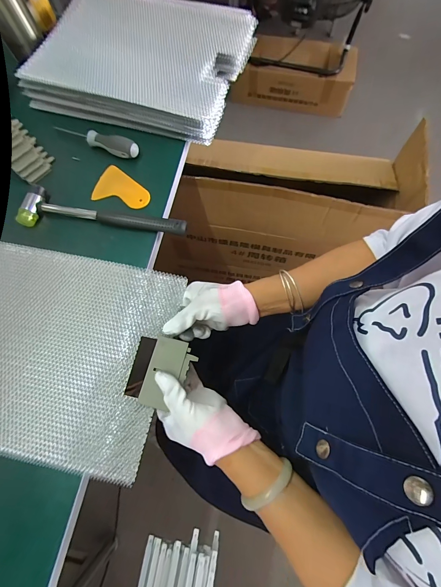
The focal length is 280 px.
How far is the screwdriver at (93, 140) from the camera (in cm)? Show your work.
Opposite edges: (54, 128), (139, 149)
Physical size across the view ≈ 14.4 cm
Size in pixels = sqrt((139 - 54)^2 + (149 - 128)^2) = 88 px
Distance from the camera = focal length * physical size / size in pixels = 280 * 14.4 / 88 = 45.8 cm
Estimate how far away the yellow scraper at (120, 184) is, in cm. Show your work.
Opposite edges: (95, 186), (151, 198)
Physical size across the view ≈ 9.1 cm
Size in pixels = sqrt((151 - 95)^2 + (198 - 186)^2) = 57 px
Distance from the camera = focal length * physical size / size in pixels = 280 * 9.1 / 57 = 44.7 cm
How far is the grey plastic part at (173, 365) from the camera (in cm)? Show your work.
Opposite edges: (181, 340), (158, 410)
Physical size across the view ≈ 9.2 cm
Size in pixels = sqrt((181 - 158)^2 + (410 - 340)^2) = 74 px
Distance from the camera = focal length * physical size / size in pixels = 280 * 9.2 / 74 = 34.8 cm
